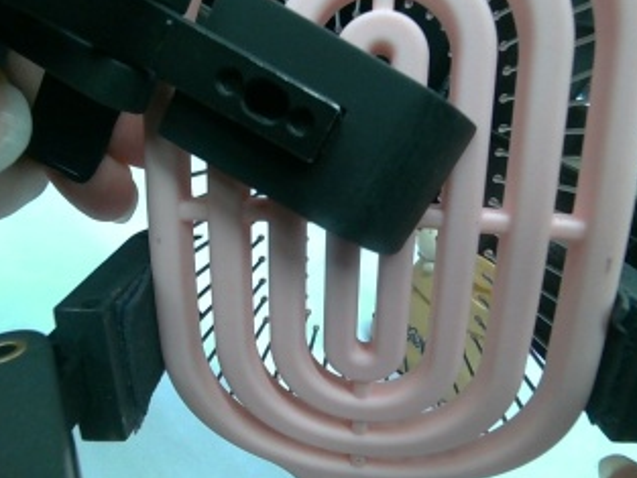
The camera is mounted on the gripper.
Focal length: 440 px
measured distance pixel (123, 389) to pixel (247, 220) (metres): 0.042
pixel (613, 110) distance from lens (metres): 0.079
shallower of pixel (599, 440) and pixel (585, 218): pixel (585, 218)
